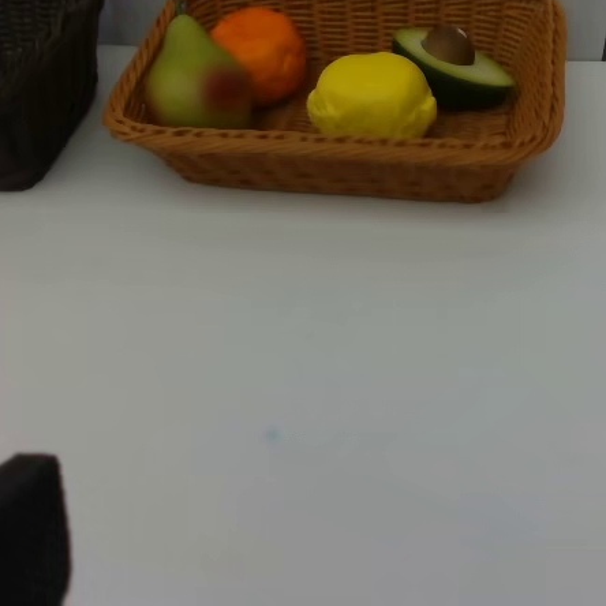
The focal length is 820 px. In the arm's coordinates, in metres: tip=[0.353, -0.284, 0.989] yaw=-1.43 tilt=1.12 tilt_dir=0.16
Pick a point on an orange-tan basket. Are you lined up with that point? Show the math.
Orange-tan basket: pixel (345, 171)
Where the gripper would land if lowered vertically: below the image
Error right in the image ≈ -0.027 m
Error up in the image ≈ 0.353 m
Image right, in the arm's axes = (cos(yaw), sin(yaw)) = (cos(-1.43), sin(-1.43)) = (0.140, -0.990)
Image up, in the arm's axes = (-sin(yaw), cos(yaw)) = (0.990, 0.140)
Move = error right × image right + error up × image up = -0.027 × (0.140, -0.990) + 0.353 × (0.990, 0.140) = (0.346, 0.076) m
Target = tip + move = (0.353, -0.284) + (0.346, 0.076) = (0.699, -0.208) m
Length of the move = √(0.346² + 0.076²) = 0.354 m
Lined up (within 0.02 m)? 0.354 ≥ 0.02, so no
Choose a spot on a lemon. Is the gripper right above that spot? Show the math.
Lemon: pixel (371, 94)
Where the gripper would land if lowered vertically: below the image
Error right in the image ≈ -0.009 m
Error up in the image ≈ 0.388 m
Image right, in the arm's axes = (cos(yaw), sin(yaw)) = (cos(-1.43), sin(-1.43)) = (0.140, -0.990)
Image up, in the arm's axes = (-sin(yaw), cos(yaw)) = (0.990, 0.140)
Move = error right × image right + error up × image up = -0.009 × (0.140, -0.990) + 0.388 × (0.990, 0.140) = (0.383, 0.063) m
Target = tip + move = (0.353, -0.284) + (0.383, 0.063) = (0.736, -0.221) m
Length of the move = √(0.383² + 0.063²) = 0.388 m
Lined up (within 0.02 m)? 0.388 ≥ 0.02, so no
